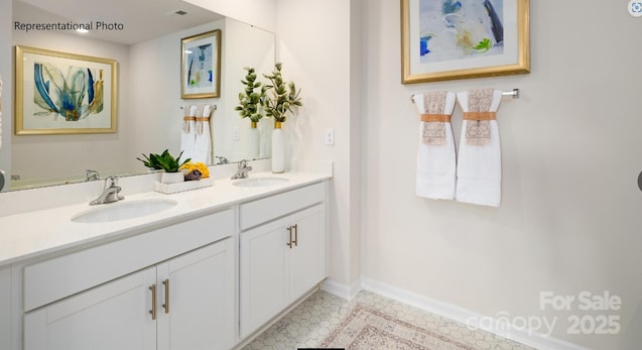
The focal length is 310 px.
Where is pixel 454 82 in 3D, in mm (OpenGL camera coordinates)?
(812, 565, -1892)

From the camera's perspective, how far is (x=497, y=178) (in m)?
1.71

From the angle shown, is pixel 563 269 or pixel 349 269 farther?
pixel 349 269

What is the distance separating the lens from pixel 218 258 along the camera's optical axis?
56.2 inches

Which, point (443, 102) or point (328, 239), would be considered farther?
point (328, 239)

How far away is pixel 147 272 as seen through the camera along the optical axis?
1.16 meters

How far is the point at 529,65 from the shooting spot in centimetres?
164

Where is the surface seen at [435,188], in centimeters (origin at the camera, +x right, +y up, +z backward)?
(71, -8, -191)

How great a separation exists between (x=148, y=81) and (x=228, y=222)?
92cm

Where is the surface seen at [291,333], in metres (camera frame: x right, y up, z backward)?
(-0.17, -0.93, -1.83)

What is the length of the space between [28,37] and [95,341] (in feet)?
4.09

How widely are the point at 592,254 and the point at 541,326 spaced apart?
0.48 metres

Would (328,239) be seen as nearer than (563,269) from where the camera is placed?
No

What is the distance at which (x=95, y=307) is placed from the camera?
102 centimetres

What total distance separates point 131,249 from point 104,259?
9 centimetres

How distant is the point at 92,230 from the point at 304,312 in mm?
1402

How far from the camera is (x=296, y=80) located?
7.81 feet

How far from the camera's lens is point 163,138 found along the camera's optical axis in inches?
70.7

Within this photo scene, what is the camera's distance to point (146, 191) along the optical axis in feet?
5.55

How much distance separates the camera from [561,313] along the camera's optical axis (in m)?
1.67

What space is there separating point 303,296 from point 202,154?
1173mm
